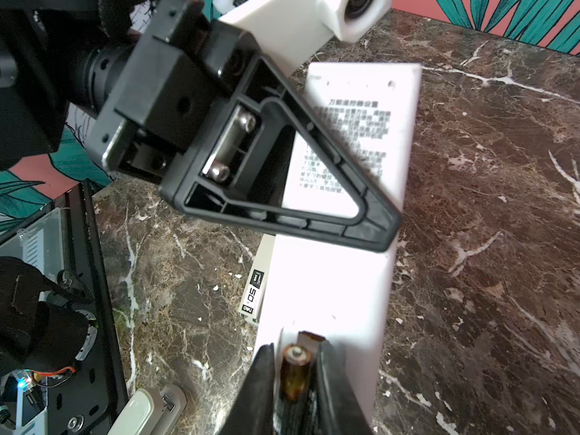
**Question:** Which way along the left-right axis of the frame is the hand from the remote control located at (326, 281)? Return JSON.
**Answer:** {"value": "left"}

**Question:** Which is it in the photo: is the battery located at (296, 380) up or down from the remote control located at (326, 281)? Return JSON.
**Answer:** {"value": "down"}

